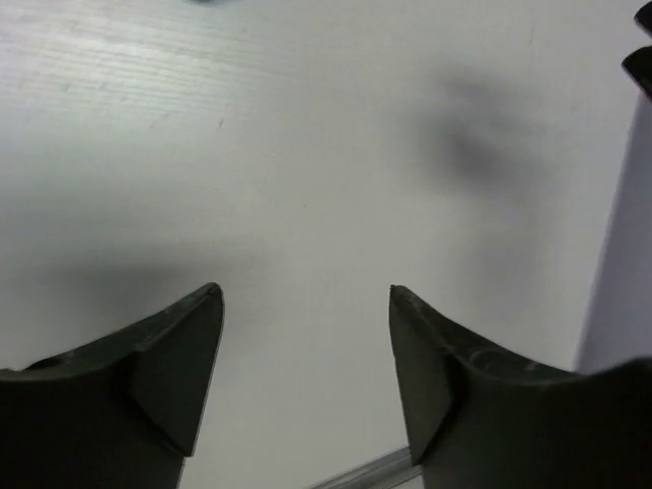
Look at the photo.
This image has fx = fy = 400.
Which one is deeper in the image, the surface at column 178, row 231 or the surface at column 25, row 159?
Answer:
the surface at column 178, row 231
is the surface at column 137, row 186 more distant from the lens than the surface at column 602, row 151
Reply YES or NO.
Answer:
NO
Which lies at the greater depth: the surface at column 132, row 358 or the surface at column 582, row 166?
Answer:
the surface at column 582, row 166
What's the distance to the surface at column 361, row 210 from the camera position?
Answer:
35.6 cm
